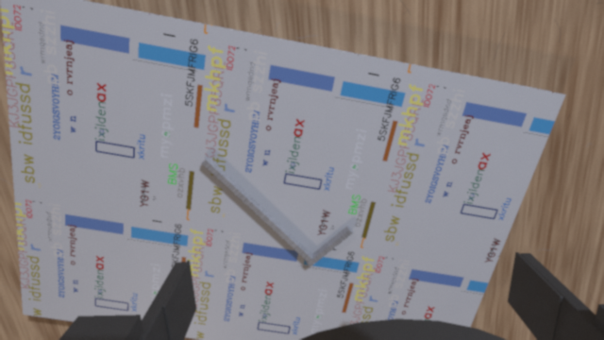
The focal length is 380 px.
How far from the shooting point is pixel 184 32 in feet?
0.493

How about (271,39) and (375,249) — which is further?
(375,249)

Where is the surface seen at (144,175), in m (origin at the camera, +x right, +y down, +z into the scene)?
(-0.070, 0.002, 0.170)

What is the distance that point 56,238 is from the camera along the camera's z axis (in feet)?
0.593

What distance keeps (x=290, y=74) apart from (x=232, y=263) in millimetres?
94

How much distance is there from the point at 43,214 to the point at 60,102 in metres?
0.055

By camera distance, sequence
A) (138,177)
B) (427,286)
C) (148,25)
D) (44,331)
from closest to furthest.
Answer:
(148,25)
(138,177)
(427,286)
(44,331)

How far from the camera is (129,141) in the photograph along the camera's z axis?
0.165 metres

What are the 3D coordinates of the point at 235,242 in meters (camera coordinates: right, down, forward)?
(-0.032, 0.034, 0.182)

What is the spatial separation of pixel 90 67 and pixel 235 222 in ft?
0.291

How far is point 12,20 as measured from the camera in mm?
149

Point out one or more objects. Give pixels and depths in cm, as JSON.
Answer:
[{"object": "book", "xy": [285, 142], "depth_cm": 16.5}, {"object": "hex key", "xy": [272, 220], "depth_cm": 17.4}]

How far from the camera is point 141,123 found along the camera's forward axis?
6.39 inches

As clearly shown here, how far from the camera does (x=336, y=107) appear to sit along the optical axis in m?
0.160

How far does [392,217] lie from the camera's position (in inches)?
7.00

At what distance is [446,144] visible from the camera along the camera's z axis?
16.6 centimetres

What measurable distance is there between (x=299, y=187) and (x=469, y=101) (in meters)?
0.081

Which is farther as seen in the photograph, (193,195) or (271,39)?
(193,195)
